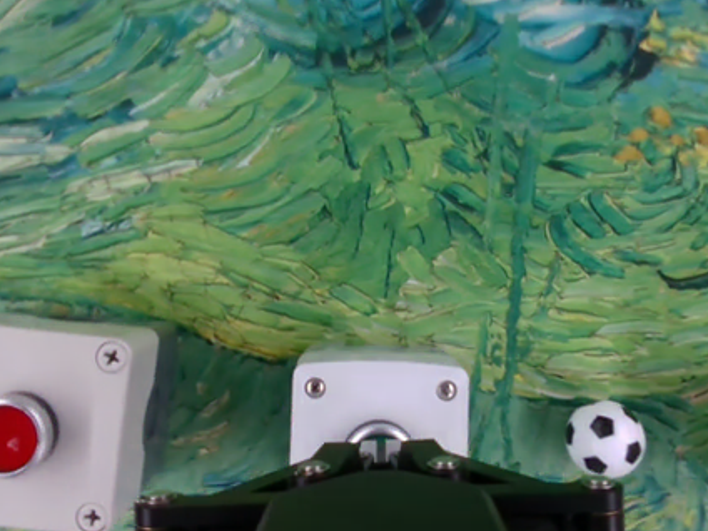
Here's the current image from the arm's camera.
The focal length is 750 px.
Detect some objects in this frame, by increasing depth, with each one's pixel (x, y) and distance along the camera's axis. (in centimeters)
white box with button: [378, 399], 29.4 cm
small soccer ball: [603, 439], 33.8 cm

